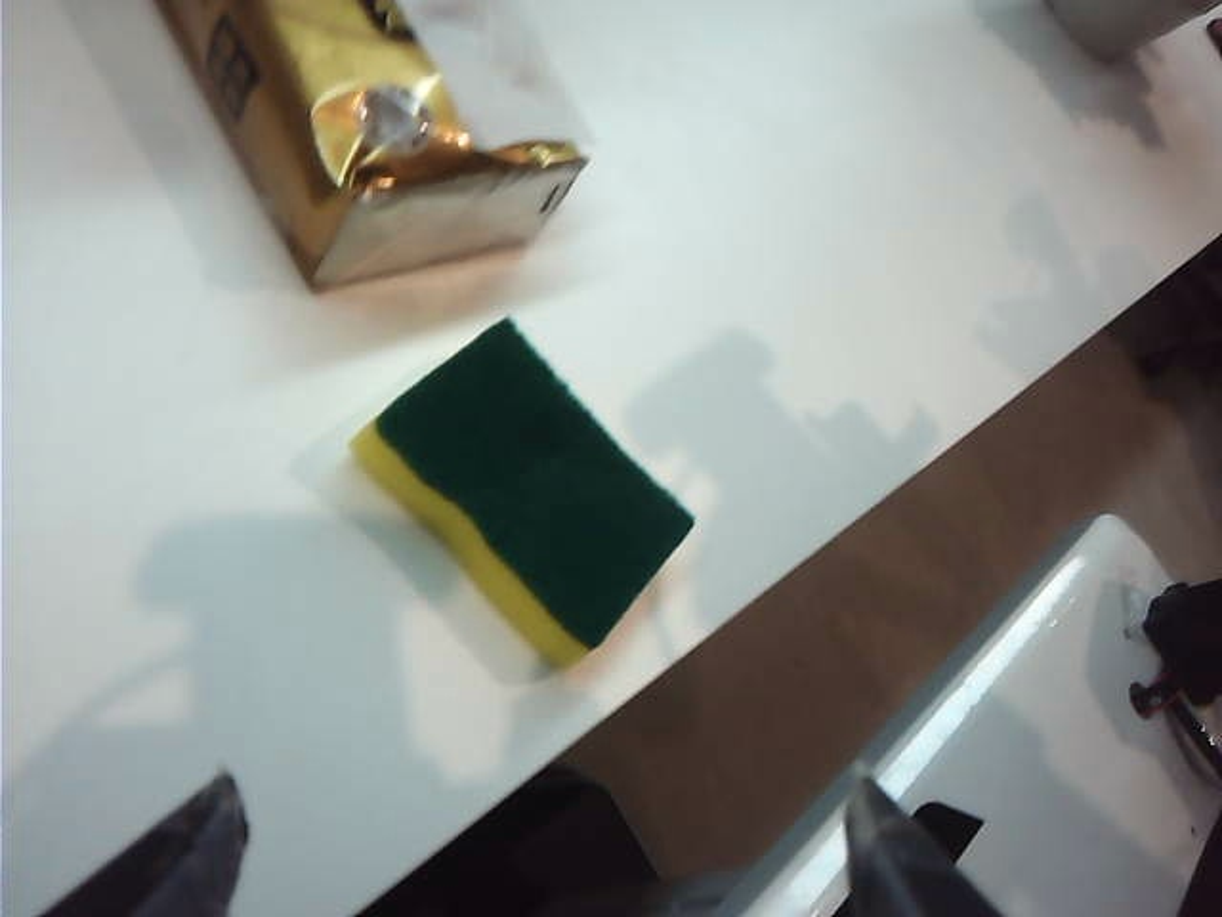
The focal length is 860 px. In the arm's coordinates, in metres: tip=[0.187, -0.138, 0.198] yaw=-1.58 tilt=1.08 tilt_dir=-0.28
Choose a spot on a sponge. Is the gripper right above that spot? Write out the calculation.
Sponge: at (499, 459)
Going straight down, the gripper lands at: (282, 886)
Offset right in the picture ~ 0.037 m
Offset up in the picture ~ 0.125 m
Picture right, in the arm's axes = (cos(yaw), sin(yaw)) = (cos(-1.58), sin(-1.58)) = (-0.009, -1.000)
Picture up, in the arm's axes = (-sin(yaw), cos(yaw)) = (1.000, -0.009)
Move = offset right * picture right + offset up * picture up = 0.037 * (-0.009, -1.000) + 0.125 * (1.000, -0.009) = (0.125, -0.038) m
New position = tip + move = (0.187, -0.138) + (0.125, -0.038) = (0.312, -0.176) m
Length of the move = sqrt(0.125**2 + (-0.038)**2) = 0.131 m
Lined up (within 0.02 m)? 0.131 >= 0.02, so no
